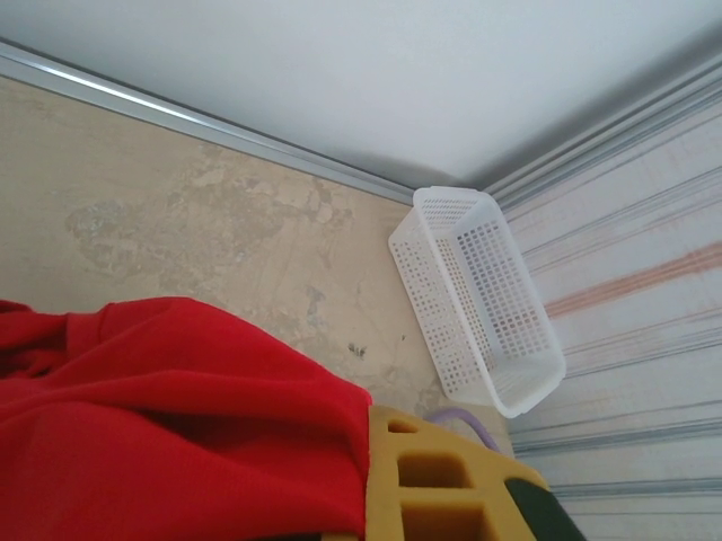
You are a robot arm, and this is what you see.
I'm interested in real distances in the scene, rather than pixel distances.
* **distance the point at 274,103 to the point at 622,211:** 58.7 cm
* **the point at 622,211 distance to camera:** 72.6 cm
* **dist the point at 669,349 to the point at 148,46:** 83.3 cm
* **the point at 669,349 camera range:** 65.6 cm
